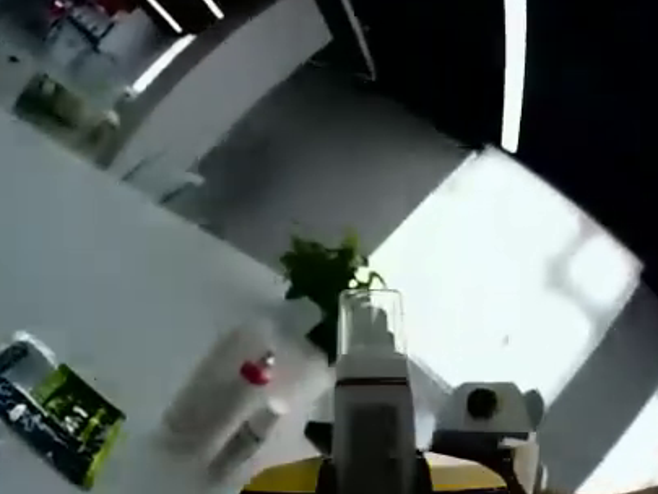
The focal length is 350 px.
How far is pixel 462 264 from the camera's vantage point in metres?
2.42

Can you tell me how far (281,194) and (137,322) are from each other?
267.8 centimetres

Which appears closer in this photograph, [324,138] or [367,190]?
[367,190]

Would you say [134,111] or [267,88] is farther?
[267,88]

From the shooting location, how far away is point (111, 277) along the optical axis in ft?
1.69

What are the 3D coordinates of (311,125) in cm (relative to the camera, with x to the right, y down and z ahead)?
(-19.4, -121.7, 329.9)

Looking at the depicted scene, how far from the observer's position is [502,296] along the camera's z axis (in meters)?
2.22

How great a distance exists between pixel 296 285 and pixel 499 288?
178.0cm

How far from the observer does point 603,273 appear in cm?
197.9

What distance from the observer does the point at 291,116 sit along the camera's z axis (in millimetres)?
3409

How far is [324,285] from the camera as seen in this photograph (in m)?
1.08

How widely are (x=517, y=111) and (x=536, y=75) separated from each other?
343 mm

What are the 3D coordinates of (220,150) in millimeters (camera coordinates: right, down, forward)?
(-1171, -1071, 3495)

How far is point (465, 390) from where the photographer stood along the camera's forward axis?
0.24m

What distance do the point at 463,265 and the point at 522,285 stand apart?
0.47 meters

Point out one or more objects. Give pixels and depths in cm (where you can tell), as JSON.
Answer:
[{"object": "red-collared pump bottle", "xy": [221, 390], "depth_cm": 32.4}, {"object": "counter", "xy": [4, 303]}, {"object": "white tube", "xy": [247, 434], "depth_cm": 31.5}, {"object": "spray bottle", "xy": [371, 449], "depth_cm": 8.9}]

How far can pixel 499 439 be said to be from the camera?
195mm

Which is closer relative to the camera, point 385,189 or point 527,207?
point 527,207
